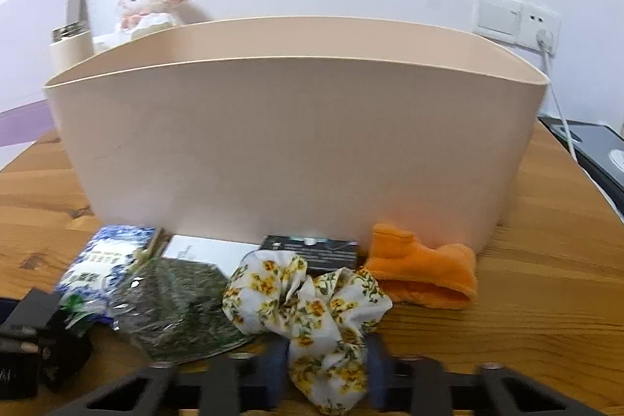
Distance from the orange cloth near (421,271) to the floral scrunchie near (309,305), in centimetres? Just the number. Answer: 7.1
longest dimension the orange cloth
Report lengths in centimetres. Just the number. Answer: 6.1
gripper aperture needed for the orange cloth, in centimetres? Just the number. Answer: 3.2
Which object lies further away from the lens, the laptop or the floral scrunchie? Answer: laptop
